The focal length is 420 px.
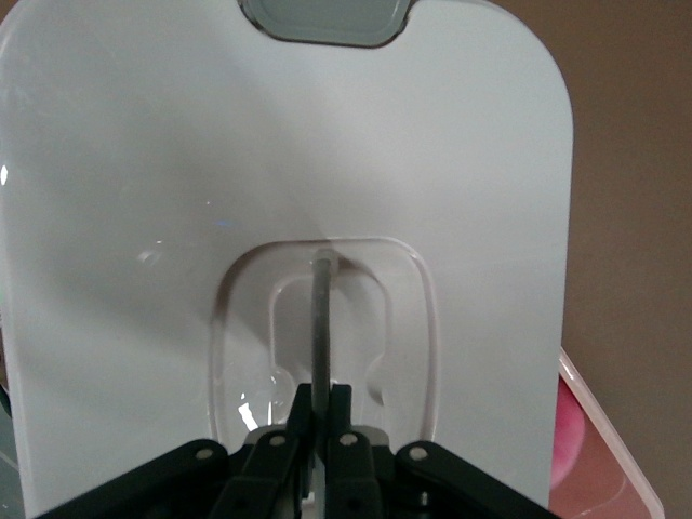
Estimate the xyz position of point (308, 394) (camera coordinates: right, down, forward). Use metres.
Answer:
(-0.015, 0.047, 0.151)

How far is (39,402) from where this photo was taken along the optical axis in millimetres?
148

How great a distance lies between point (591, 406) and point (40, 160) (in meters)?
0.422

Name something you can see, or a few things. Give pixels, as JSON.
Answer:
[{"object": "clear handle", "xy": [321, 324]}]

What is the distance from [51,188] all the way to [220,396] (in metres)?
0.098

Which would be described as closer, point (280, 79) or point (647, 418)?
point (280, 79)

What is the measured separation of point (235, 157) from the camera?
0.521ft

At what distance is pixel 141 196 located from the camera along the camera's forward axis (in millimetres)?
154

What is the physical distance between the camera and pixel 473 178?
0.584ft

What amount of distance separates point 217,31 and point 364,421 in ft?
0.543

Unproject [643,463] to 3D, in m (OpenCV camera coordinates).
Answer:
(0.396, 0.268, 0.560)

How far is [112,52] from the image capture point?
14.2 cm

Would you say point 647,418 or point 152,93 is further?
point 647,418

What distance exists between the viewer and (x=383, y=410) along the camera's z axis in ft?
0.609

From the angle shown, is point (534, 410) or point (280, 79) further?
point (534, 410)

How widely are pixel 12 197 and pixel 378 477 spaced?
0.478 feet

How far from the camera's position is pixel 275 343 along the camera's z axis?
0.170m

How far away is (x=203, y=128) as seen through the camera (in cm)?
15.4
